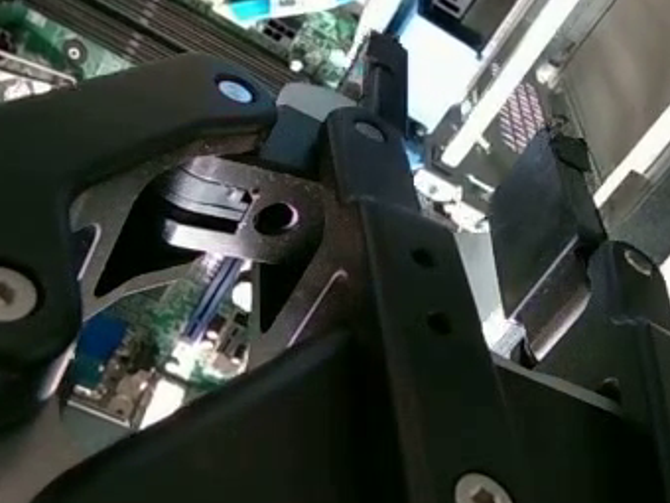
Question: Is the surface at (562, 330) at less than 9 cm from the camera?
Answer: nope

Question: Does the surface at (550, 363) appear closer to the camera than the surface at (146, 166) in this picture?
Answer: nope

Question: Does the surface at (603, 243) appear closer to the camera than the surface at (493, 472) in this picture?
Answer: nope

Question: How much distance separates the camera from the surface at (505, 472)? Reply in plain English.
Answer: The camera is 6.8 cm from the surface at (505, 472).

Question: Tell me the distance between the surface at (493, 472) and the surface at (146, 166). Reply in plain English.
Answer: Around 5.1 cm.

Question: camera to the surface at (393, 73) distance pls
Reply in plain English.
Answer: Roughly 13.7 cm from the viewpoint.

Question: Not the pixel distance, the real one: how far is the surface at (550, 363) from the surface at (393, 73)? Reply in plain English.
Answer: The distance is about 5.7 cm.

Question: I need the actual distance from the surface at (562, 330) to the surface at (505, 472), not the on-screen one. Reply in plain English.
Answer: That's roughly 5.7 cm.

